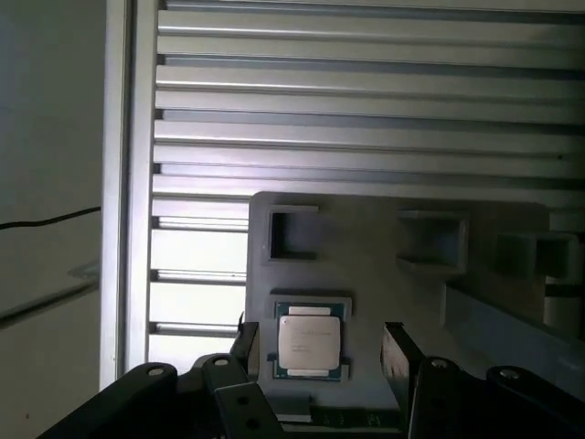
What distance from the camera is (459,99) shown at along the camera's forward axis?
10.33 inches

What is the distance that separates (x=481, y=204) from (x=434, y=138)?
5.8cm

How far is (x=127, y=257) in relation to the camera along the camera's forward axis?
271mm

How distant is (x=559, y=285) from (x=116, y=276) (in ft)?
1.085

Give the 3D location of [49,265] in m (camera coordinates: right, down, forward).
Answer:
(-0.747, 0.128, 1.096)

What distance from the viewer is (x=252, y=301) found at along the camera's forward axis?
0.261m

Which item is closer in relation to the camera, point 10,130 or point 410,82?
point 410,82

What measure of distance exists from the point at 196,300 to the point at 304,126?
0.497 ft

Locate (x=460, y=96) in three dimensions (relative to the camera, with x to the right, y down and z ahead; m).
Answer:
(0.122, -0.093, 0.262)

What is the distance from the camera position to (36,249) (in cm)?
109.6

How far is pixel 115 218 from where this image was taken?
10.44 inches

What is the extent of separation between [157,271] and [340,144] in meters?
0.166

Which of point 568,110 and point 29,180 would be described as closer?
point 568,110

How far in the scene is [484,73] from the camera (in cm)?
26.1

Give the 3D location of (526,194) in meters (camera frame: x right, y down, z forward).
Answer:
(0.172, -0.022, 0.264)

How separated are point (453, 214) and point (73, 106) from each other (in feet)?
3.954

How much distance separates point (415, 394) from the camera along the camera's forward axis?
9.3 centimetres

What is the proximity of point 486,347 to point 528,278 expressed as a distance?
2.25 inches

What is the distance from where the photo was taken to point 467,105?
0.262 m

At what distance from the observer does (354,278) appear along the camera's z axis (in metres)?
0.260

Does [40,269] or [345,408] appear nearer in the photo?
[345,408]
